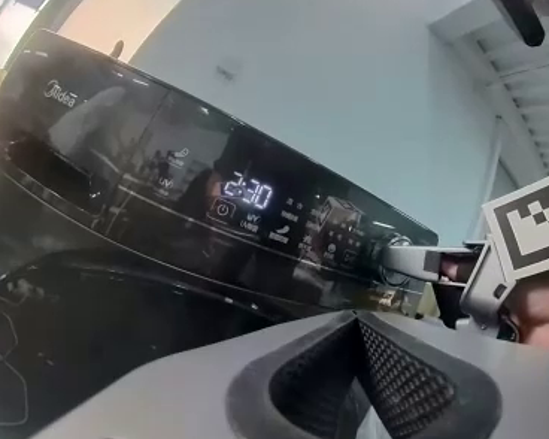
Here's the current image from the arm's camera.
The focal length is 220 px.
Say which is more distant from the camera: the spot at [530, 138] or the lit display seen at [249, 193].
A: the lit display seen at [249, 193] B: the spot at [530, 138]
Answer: B
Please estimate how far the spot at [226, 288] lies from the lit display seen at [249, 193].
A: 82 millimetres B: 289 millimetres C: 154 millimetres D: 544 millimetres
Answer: A
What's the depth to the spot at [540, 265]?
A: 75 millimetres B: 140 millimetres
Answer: A
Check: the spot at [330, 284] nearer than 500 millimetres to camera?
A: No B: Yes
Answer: B
